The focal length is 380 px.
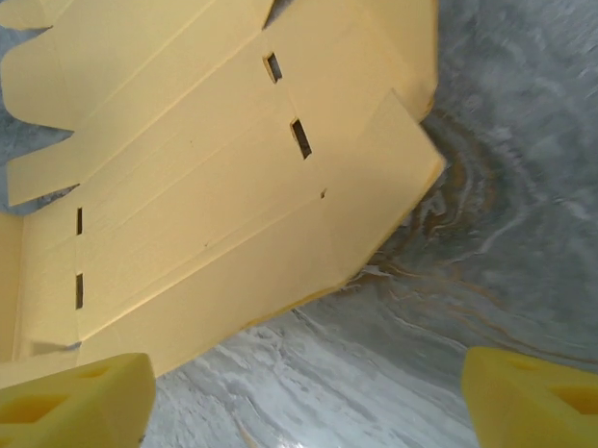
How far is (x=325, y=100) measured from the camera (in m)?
0.145

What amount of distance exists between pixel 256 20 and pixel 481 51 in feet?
0.360

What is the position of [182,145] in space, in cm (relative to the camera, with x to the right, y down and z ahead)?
(-5.9, -4.0, 19.1)

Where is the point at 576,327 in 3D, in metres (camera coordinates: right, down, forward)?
(0.081, 0.030, 0.107)

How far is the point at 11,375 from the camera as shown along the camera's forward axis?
186 mm

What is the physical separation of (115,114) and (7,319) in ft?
0.430

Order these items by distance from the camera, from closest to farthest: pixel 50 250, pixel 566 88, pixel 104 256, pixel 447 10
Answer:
1. pixel 566 88
2. pixel 447 10
3. pixel 104 256
4. pixel 50 250

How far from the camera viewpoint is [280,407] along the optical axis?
0.147m

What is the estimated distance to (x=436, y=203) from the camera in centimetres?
13.2

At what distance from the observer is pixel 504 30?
0.428 ft

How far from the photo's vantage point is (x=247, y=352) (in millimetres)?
159

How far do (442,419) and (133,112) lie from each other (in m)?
0.219

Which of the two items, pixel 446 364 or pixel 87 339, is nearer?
pixel 446 364

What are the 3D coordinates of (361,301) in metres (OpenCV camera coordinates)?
(0.023, 0.029, 0.139)

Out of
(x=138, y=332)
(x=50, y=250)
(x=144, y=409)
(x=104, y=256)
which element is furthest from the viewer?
(x=50, y=250)

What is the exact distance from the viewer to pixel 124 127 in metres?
0.224

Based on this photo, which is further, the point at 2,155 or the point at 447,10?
the point at 2,155

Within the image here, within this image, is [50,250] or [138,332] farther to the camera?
[50,250]

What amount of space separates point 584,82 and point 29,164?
11.65 inches

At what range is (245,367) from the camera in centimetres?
15.8

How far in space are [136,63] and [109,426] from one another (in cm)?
21.5

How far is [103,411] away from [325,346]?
8.5 centimetres

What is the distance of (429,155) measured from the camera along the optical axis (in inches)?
3.39
